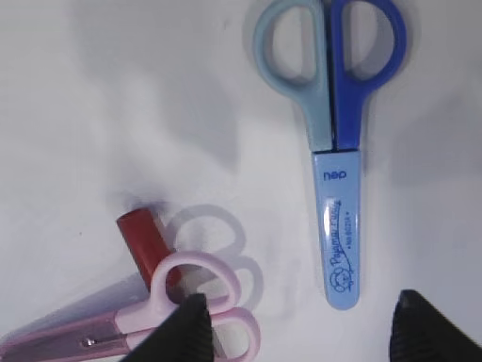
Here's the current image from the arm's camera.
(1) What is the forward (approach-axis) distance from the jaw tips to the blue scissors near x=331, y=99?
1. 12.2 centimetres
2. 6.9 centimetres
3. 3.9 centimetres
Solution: 2. 6.9 centimetres
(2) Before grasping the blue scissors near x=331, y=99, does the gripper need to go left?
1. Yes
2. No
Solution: 2. No
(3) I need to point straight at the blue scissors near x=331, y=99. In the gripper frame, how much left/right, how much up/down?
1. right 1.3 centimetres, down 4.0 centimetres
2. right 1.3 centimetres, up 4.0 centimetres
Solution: 2. right 1.3 centimetres, up 4.0 centimetres
